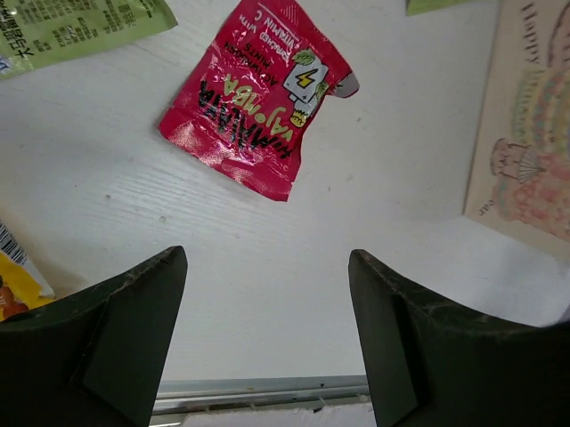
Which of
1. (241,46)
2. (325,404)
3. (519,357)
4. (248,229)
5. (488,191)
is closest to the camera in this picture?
(519,357)

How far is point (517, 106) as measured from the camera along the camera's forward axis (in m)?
0.288

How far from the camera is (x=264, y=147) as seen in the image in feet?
0.709

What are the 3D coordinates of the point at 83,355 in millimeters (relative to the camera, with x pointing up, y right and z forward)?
(-29, -41, 74)

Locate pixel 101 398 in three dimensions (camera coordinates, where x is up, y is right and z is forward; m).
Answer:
(-0.043, -0.041, 0.081)

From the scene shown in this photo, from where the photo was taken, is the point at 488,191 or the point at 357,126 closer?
the point at 357,126

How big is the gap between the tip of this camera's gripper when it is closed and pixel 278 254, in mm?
126

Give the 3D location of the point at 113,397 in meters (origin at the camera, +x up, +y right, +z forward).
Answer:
(-0.045, -0.041, 0.087)

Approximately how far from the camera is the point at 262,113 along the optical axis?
209mm

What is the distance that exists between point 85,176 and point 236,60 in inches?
4.14

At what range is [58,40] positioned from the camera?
0.158m

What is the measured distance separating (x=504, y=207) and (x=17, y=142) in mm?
371

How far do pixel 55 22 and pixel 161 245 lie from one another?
12.9cm

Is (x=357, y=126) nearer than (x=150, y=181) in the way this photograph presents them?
No

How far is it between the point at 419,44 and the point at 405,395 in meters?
0.251

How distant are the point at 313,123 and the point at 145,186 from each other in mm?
118

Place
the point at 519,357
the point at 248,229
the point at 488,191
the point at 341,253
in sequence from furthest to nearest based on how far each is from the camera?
the point at 488,191 > the point at 341,253 > the point at 248,229 > the point at 519,357

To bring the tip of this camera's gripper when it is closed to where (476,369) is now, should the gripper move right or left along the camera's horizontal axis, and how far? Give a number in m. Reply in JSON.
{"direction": "right", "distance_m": 0.036}

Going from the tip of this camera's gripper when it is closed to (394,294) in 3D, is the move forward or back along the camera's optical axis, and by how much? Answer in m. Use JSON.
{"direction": "back", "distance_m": 0.057}

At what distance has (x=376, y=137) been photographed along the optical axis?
27.1 cm

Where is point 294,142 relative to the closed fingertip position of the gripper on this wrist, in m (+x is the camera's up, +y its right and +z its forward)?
(0.063, 0.015, 0.069)

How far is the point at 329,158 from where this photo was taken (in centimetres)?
25.9

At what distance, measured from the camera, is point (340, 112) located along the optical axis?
0.811 ft

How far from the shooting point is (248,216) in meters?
0.247

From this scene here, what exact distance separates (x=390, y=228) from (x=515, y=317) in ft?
1.271

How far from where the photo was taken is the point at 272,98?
208mm

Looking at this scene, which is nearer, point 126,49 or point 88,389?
point 88,389
